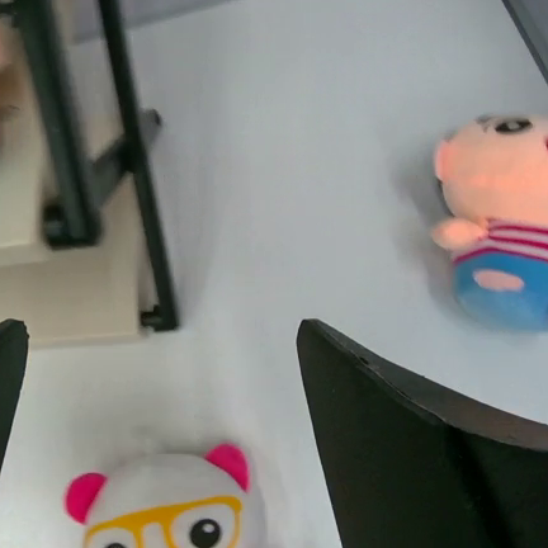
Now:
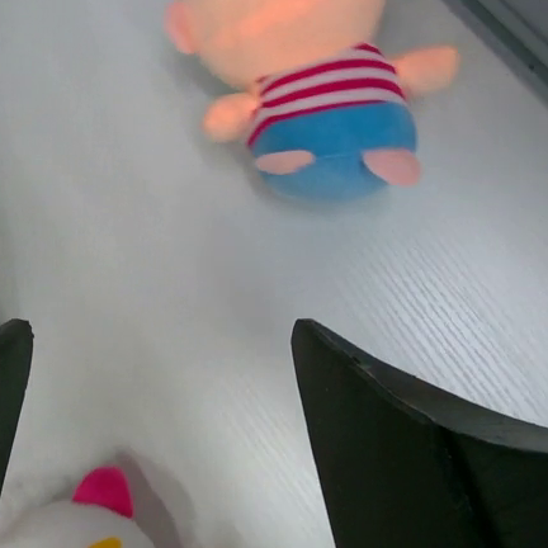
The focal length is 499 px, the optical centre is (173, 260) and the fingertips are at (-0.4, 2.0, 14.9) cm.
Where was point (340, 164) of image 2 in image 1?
[533, 301]
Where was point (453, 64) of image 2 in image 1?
out of view
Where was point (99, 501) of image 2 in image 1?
[227, 467]
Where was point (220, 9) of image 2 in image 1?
[484, 161]
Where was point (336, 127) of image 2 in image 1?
[544, 274]
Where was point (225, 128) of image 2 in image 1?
[457, 240]
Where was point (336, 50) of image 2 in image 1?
out of view
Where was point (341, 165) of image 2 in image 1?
[533, 302]
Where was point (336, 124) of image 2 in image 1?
[545, 273]
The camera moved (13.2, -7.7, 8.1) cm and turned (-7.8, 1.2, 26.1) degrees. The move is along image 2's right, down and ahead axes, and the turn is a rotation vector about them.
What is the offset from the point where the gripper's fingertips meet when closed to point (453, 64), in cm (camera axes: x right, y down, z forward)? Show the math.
In image 1: out of view, so can't triangulate
Depth by eye ≈ 25.8 cm
Right of the camera ≈ 14.7 cm
Down from the camera ≈ -10.3 cm
From the fingertips = (right, down, depth) - fingertips = (14.7, -10.3, 25.8) - (-0.4, 2.0, 14.9) = (15.1, -12.3, 10.9) cm
Between the fingers? no
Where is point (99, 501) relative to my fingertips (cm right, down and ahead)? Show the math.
In image 1: (227, 467)
Lens distortion: small
Corrected for the turn = (227, 467) rotated by (7.8, -1.2, -26.1) degrees = (282, 353)
Disparity in x = 282 - 99 = 183 px
Pixels from centre = 282 - 173 = 109 px
Depth = (focal length * move right - pixels from centre * move ahead) / disparity = (499 * 13.2 - 109 * 8.1) / 183 = (6586.8 - 882.9) / 183 = 5703.9 / 183 = 31.2 cm
Right of the camera ≈ -4.7 cm
Down from the camera ≈ 15.2 cm
From the fingertips = (right, down, depth) - fingertips = (-4.7, 15.2, 31.2) - (-0.4, 2.0, 14.9) = (-4.3, 13.2, 16.3) cm
Between the fingers? no
